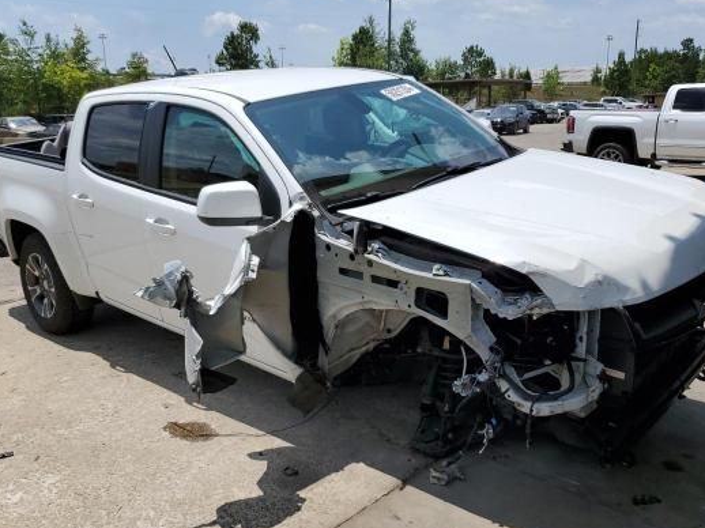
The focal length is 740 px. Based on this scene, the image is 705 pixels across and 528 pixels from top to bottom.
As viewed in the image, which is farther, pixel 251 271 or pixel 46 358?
pixel 46 358

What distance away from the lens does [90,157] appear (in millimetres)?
5045

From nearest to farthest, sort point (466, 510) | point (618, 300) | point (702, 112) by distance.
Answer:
1. point (618, 300)
2. point (466, 510)
3. point (702, 112)

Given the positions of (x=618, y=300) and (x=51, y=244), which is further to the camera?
(x=51, y=244)

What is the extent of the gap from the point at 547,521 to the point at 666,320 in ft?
3.36

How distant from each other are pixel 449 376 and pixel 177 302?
139cm

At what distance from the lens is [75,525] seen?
3.34 m

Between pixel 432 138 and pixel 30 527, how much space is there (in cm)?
290

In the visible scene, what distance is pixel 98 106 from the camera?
5.14m

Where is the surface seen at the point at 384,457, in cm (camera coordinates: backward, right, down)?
(-382, 17, 102)

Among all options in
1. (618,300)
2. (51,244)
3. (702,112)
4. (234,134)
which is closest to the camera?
(618,300)

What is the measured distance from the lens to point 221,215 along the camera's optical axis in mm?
3364

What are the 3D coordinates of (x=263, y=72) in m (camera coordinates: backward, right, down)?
(-4.92, -0.59, -1.26)

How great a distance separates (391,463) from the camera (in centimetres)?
377

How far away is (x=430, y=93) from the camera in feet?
16.4

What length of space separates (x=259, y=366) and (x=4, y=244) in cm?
310

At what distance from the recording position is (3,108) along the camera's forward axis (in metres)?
47.9

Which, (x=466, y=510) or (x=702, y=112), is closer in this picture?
(x=466, y=510)

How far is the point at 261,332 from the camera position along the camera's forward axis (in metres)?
3.81

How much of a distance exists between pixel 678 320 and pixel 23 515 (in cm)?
310

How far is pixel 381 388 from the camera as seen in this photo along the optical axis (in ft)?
15.4

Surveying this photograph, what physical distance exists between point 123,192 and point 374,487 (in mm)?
2428

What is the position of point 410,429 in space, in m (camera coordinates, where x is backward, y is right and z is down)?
(-4.12, 0.33, 0.93)
